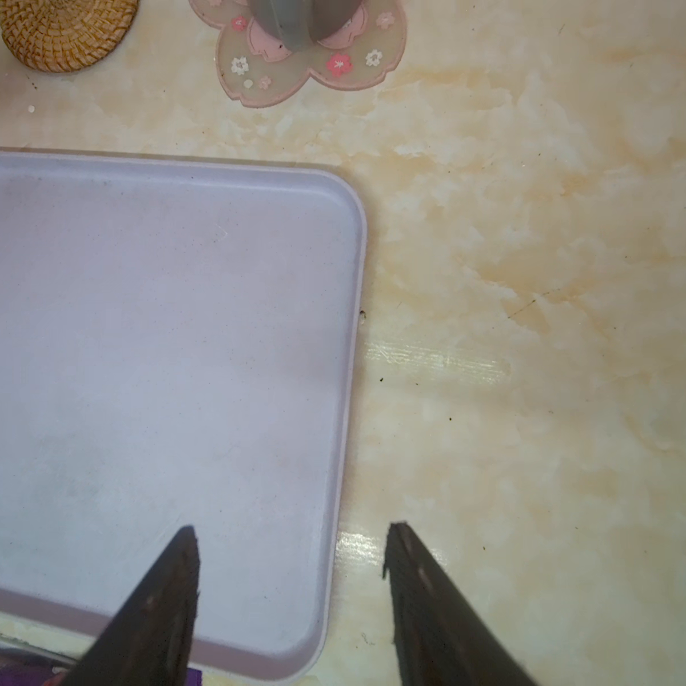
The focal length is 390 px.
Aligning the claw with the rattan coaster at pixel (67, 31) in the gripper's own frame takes 6.0 inches to the left and 5.5 inches up.
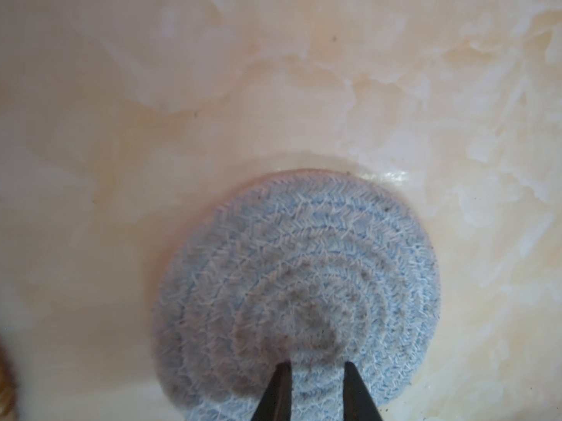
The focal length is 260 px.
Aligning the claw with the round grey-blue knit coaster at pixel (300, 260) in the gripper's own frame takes 0.2 inches to the left and 1.5 inches up.
